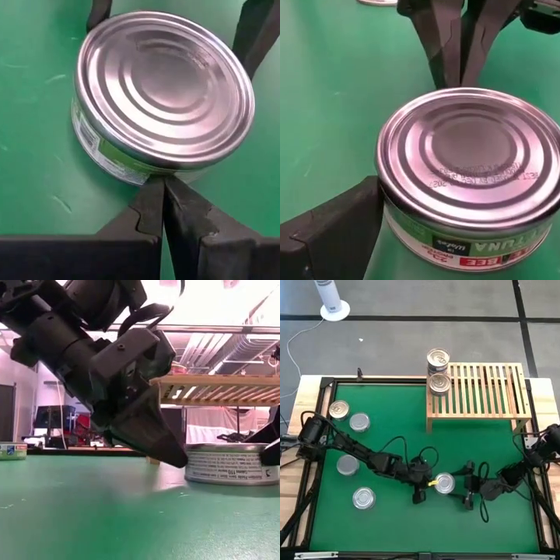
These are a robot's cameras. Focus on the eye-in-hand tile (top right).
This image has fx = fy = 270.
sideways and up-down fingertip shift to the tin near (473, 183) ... 0.3 centimetres left, then 0.9 centimetres up
